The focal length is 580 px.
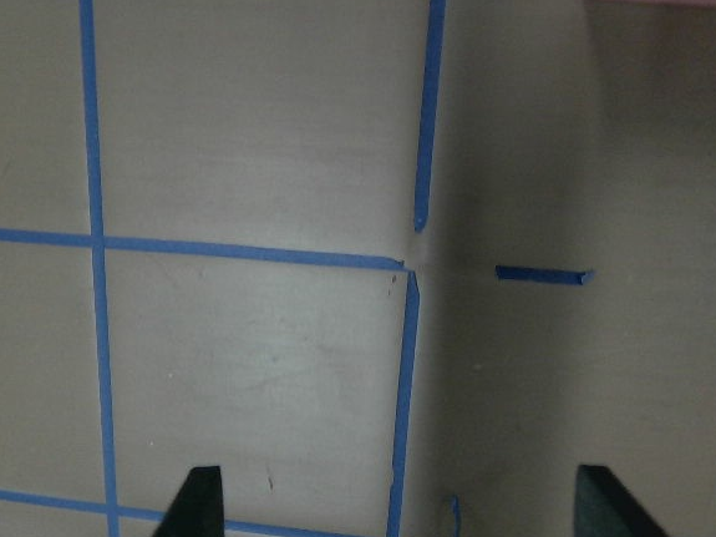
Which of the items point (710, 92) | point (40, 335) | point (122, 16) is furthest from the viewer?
point (40, 335)

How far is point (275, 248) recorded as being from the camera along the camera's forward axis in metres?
0.425

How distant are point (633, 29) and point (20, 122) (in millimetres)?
429

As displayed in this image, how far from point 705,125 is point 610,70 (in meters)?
0.072

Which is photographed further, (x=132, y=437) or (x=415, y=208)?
(x=132, y=437)

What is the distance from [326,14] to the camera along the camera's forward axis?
0.383m

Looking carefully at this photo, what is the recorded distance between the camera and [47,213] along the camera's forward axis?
0.437 meters

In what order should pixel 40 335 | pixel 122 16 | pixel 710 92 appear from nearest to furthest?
pixel 710 92 → pixel 122 16 → pixel 40 335

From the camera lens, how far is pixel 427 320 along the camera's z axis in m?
0.426

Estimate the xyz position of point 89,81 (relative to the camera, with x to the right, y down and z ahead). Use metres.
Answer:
(-0.191, -0.133, 0.411)

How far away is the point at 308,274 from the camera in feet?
1.402

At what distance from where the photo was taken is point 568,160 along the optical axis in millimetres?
389

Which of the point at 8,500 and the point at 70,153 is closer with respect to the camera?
the point at 70,153

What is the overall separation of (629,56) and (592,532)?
330 mm

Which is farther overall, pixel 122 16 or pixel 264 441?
pixel 264 441

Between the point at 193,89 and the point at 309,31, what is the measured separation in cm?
9.1

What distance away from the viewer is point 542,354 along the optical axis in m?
0.423

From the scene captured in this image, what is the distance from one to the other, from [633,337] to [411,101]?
0.229 m

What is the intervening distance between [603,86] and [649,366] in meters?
0.200

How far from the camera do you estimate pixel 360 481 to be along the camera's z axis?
18.26 inches

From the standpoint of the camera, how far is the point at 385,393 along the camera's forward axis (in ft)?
1.455

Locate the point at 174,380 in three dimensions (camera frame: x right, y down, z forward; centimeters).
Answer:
(-14.6, 8.9, 46.0)

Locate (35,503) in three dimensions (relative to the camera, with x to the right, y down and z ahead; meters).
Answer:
(-0.282, 0.206, 0.503)
